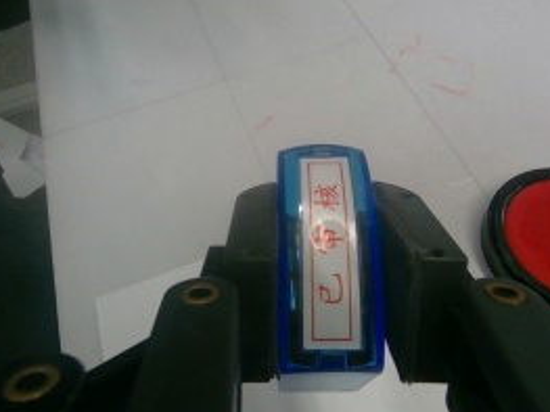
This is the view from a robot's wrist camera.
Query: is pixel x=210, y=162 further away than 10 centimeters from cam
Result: yep
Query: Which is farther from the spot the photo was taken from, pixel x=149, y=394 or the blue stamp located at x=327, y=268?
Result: the blue stamp located at x=327, y=268
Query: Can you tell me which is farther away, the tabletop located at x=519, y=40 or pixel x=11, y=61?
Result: pixel x=11, y=61
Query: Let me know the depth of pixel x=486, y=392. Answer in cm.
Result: 6.4 centimeters
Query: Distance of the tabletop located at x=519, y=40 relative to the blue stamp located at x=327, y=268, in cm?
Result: 24.1 centimeters
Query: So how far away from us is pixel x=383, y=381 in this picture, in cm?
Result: 17.2 centimeters
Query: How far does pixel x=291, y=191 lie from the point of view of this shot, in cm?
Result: 9.4 centimeters
